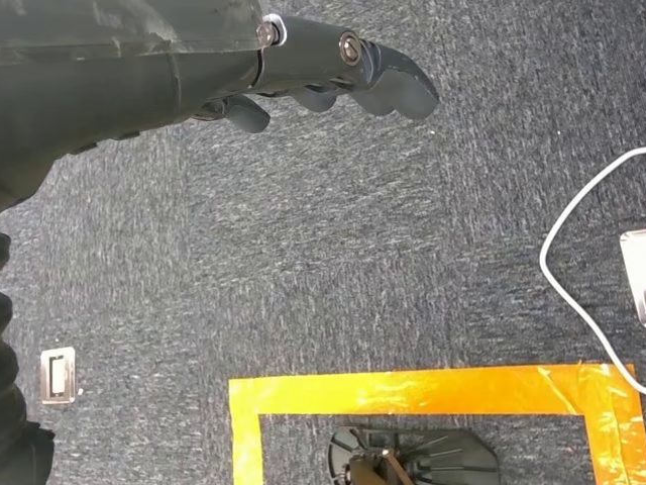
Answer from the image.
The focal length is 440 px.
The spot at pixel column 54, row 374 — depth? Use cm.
It's roughly 98.7 cm from the lens.

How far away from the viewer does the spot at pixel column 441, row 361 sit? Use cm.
That's 57.2 cm.

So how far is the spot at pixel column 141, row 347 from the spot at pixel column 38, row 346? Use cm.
Best guess: 36.2 cm.

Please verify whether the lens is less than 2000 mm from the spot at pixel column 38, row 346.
yes

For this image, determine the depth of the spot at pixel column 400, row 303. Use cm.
60.7 cm from the camera.

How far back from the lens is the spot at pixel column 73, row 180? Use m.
Its depth is about 1.011 m.

